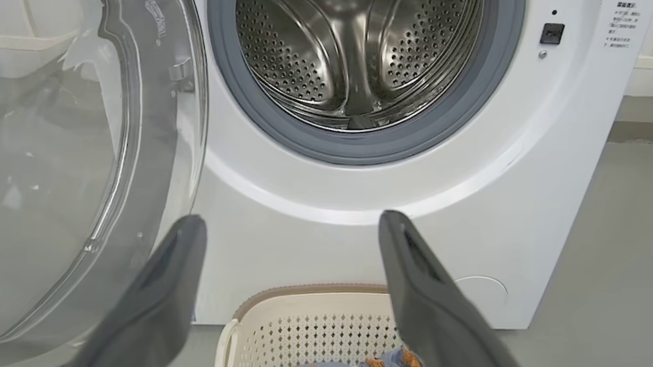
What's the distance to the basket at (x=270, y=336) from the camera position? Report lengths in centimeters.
56.6
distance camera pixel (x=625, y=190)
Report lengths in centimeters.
104.8
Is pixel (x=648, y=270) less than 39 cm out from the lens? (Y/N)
N
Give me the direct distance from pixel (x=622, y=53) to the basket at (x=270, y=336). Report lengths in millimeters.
508
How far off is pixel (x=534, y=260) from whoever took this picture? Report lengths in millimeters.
595
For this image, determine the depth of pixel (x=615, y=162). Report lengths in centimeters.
115.7
